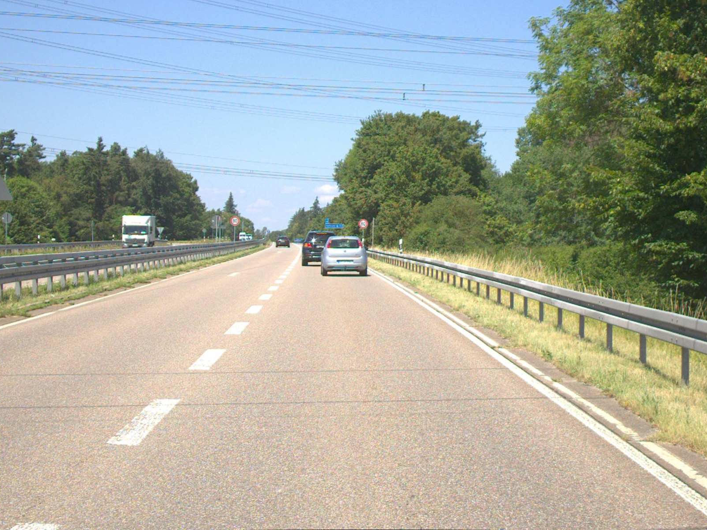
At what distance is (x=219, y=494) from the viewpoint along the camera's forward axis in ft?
29.3

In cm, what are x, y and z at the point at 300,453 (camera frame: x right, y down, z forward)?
(-36, 129, 1041)

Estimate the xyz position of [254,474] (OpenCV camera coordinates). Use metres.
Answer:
(-0.62, 1.31, 9.55)

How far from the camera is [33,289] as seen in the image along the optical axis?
3394 centimetres

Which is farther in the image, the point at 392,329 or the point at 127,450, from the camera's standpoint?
the point at 392,329

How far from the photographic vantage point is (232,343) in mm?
20648

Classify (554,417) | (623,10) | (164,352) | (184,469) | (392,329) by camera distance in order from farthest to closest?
(623,10) > (392,329) > (164,352) > (554,417) > (184,469)

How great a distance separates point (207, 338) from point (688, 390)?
9272 mm

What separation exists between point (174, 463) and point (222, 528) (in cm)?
228

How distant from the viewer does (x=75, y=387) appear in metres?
14.8

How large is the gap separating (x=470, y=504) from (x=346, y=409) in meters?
4.64

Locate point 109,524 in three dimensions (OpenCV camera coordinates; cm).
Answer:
(-127, 134, 788)

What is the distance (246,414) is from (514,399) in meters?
2.67

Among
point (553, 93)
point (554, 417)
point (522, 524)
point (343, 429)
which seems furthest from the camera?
point (553, 93)

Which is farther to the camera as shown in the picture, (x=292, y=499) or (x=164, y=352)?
(x=164, y=352)

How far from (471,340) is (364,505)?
43.5 ft

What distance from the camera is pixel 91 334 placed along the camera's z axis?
2243 centimetres

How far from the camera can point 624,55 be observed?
3312 centimetres

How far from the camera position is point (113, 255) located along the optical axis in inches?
1813

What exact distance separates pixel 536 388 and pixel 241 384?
9.66ft

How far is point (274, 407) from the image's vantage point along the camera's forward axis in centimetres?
1331

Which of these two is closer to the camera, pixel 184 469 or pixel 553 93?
pixel 184 469

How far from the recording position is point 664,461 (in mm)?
10176
